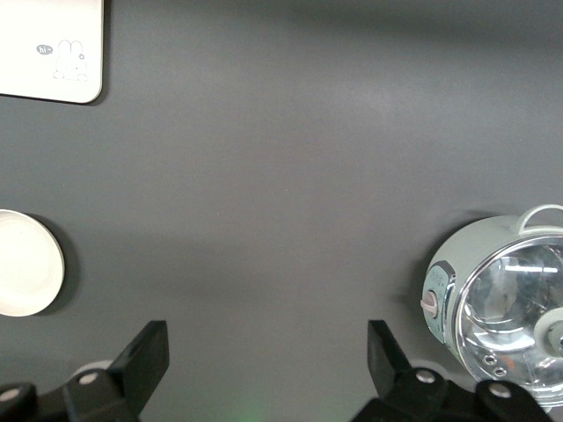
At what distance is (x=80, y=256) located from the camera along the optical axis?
62.0 cm

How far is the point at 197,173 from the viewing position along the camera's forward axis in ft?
1.90

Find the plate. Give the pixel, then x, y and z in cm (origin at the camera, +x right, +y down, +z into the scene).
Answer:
(23,262), at (-48.1, 9.3, 62.2)

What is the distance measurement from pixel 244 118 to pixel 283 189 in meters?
0.13

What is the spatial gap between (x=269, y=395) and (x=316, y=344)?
0.457 feet

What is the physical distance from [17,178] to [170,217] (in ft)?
0.94

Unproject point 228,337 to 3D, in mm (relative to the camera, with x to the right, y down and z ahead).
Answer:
(-102, 230, 626)

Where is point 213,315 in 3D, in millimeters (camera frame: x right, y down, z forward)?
(-129, 188, 621)

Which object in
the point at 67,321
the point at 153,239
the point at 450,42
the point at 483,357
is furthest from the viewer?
the point at 67,321

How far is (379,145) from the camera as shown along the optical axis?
550 millimetres

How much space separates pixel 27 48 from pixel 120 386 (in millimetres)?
669

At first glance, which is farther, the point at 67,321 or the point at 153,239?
the point at 67,321

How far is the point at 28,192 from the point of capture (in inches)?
23.89

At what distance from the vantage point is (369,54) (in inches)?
20.78

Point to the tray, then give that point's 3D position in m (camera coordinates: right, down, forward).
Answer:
(48, 49), at (-0.389, -0.269, 0.558)

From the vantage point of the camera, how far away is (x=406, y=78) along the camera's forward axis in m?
0.53

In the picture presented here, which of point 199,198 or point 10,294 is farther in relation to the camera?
point 10,294

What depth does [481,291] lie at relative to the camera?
50.3 centimetres

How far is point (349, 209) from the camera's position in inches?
22.47
